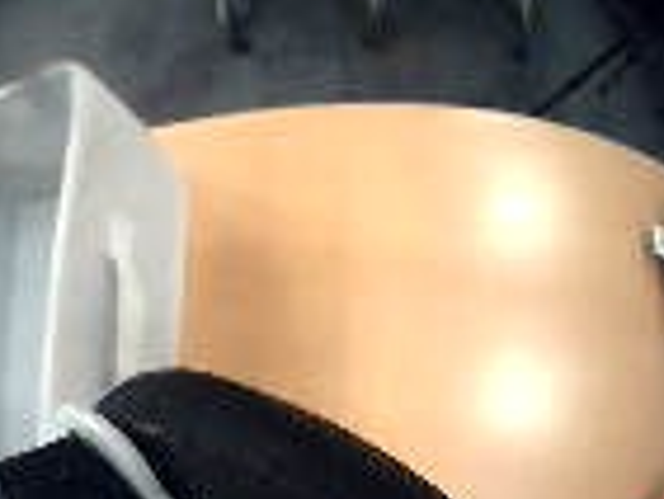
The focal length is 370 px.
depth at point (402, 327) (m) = 0.330
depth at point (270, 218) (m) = 0.345
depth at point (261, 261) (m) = 0.336
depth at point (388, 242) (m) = 0.346
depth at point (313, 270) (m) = 0.336
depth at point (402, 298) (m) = 0.335
